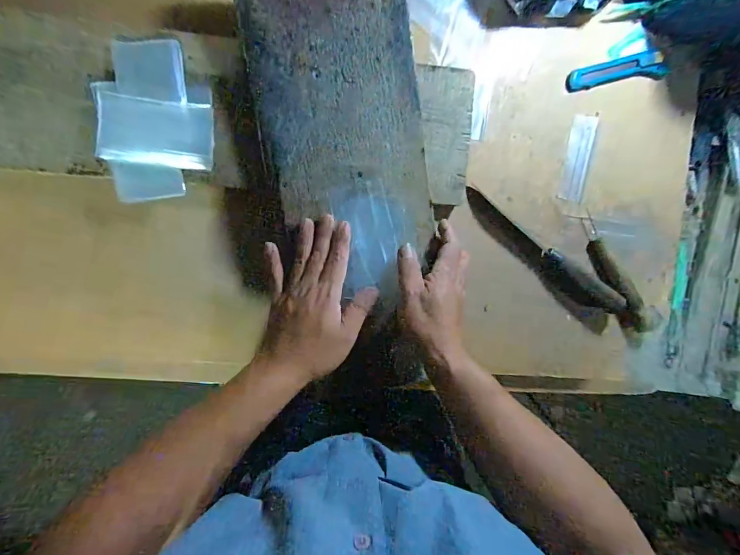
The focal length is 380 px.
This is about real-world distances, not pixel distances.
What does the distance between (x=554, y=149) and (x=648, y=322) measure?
0.274 metres

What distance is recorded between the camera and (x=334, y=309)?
38.0 centimetres

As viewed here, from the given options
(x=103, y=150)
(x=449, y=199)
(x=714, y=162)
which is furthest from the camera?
(x=714, y=162)

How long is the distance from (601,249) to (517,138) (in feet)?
0.611

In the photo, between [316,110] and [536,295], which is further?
[536,295]

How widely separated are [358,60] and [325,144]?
0.311 ft

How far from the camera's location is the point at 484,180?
49.6 cm

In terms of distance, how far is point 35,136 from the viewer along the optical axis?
0.397 m

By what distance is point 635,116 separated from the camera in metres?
0.508

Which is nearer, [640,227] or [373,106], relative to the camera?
[373,106]

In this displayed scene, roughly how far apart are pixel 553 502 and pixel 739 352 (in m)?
0.437

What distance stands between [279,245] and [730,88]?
0.634 metres

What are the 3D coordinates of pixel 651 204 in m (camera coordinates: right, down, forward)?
(0.378, -0.098, 0.512)

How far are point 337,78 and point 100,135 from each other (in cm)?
25.0

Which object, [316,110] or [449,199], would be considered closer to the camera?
[316,110]

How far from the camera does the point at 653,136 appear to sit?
0.512 meters

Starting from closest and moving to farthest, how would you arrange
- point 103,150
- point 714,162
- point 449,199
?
point 103,150, point 449,199, point 714,162

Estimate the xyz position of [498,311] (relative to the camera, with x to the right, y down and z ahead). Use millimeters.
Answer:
(171, 45, 506)

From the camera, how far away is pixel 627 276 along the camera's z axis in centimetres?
51.1

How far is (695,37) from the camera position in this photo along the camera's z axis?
472 mm

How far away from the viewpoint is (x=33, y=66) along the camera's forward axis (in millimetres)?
389

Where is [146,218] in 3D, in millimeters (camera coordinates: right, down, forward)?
(-238, -63, 406)

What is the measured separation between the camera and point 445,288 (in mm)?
390
